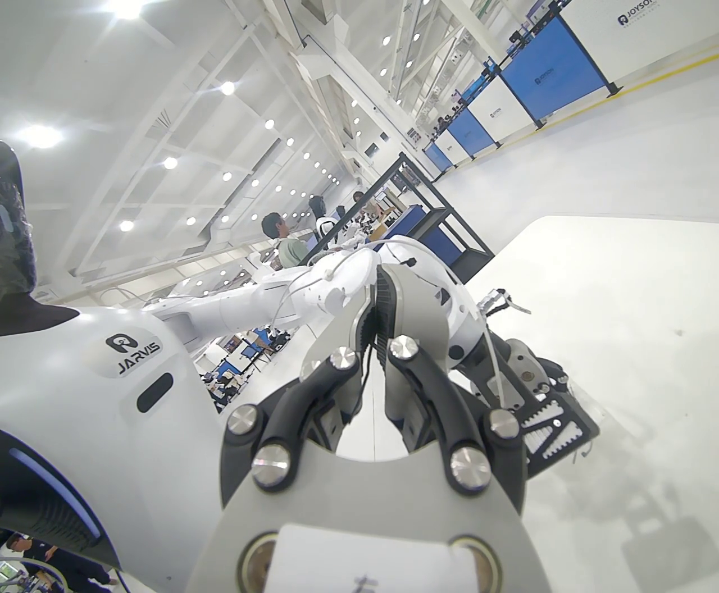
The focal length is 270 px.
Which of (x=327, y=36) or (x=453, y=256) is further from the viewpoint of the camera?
(x=327, y=36)

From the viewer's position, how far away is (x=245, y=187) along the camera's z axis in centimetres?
588.0

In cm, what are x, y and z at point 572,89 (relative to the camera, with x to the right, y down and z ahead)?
(243.1, -226.9, 291.9)

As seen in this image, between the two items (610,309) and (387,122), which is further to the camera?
(387,122)

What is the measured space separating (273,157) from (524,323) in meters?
6.492

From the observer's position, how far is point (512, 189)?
3.009 meters

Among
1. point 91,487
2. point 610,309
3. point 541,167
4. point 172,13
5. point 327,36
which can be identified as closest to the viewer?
point 91,487

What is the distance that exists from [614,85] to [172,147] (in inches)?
214.07

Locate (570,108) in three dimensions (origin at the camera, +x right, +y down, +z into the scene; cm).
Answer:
(272.9, -231.6, 333.8)

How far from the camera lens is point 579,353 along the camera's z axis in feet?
1.247

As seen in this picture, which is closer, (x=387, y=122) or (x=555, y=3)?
(x=555, y=3)

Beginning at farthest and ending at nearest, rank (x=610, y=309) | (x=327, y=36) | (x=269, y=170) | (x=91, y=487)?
(x=269, y=170), (x=327, y=36), (x=610, y=309), (x=91, y=487)

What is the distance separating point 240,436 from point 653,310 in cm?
49.9

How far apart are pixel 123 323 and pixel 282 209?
643.8 centimetres

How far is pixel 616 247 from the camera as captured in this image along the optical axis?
18.12 inches

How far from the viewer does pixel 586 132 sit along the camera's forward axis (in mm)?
2609

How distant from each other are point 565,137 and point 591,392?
3.721 metres

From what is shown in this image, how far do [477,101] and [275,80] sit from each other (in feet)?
10.601

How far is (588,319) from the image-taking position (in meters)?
0.407

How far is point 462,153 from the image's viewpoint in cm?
531.4

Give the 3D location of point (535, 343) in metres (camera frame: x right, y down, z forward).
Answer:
(0.296, 0.103, 0.453)

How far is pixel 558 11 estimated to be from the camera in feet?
7.892

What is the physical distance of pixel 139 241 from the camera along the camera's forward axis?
4462 mm
